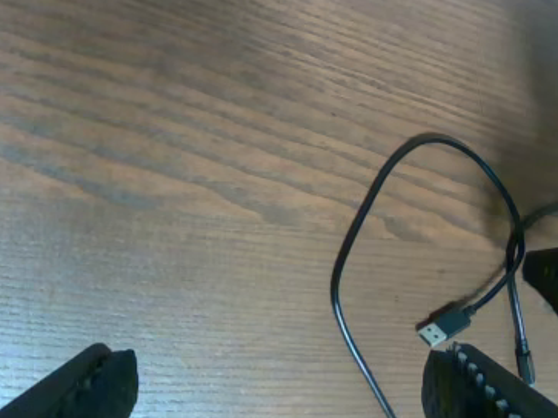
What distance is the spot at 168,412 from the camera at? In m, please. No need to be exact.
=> Roughly 0.26 m.
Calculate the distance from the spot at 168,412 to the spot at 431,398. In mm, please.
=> Close to 189 mm.
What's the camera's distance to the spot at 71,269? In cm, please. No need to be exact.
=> That's 24 cm.
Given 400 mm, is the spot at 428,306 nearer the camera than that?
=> Yes
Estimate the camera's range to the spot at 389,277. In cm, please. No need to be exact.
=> The depth is 31 cm.
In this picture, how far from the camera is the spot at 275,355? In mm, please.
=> Approximately 280 mm.
